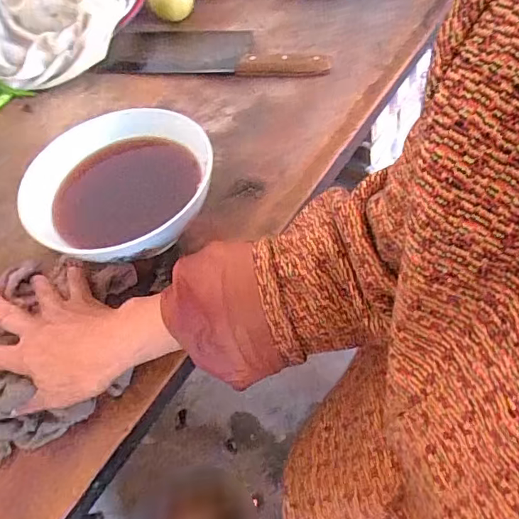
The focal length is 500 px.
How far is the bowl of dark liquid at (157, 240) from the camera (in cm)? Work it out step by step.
Opposite edges: (19, 185), (210, 185)
Real span ≈ 18.7 cm
Span in pixels = 210 − 19 = 191 px
Distance = focal length × real span ÷ span in pixels = 500 × 18.7 ÷ 191 = 49.0 cm
